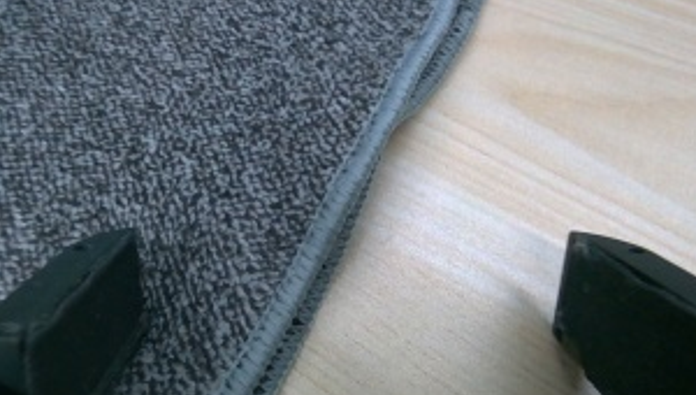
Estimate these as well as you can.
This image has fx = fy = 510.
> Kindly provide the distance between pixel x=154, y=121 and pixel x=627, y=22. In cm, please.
13.0 centimeters
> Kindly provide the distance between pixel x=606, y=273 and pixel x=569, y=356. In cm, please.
3.0 centimeters
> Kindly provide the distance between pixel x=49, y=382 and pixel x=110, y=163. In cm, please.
5.2 centimeters
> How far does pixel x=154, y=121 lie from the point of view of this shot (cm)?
11.3 centimeters
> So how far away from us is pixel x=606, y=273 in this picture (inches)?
3.1 inches
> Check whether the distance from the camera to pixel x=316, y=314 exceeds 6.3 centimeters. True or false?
True
